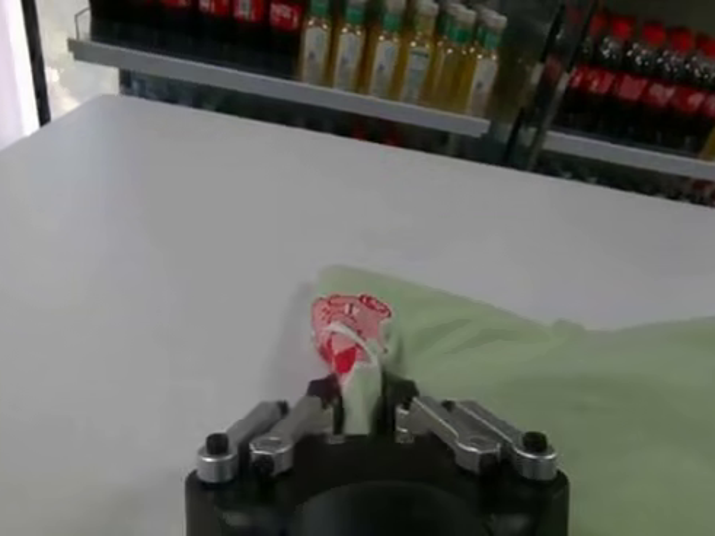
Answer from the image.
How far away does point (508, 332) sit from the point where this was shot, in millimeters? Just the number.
289
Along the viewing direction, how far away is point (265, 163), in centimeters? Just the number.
44.6
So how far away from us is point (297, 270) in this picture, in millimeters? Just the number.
316
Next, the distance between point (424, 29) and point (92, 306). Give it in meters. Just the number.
0.934
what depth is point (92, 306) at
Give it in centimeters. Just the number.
24.6
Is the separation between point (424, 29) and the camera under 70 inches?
yes
